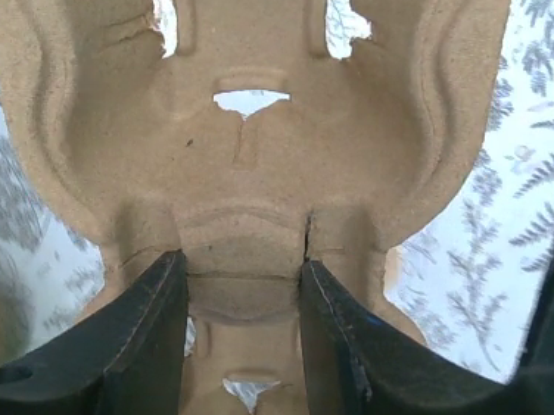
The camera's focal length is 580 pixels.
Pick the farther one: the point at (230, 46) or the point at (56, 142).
point at (230, 46)
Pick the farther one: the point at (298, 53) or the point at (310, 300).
point at (298, 53)
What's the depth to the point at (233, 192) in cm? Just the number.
13.8
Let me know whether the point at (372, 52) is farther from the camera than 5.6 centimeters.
Yep
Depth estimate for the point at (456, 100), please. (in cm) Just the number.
12.0
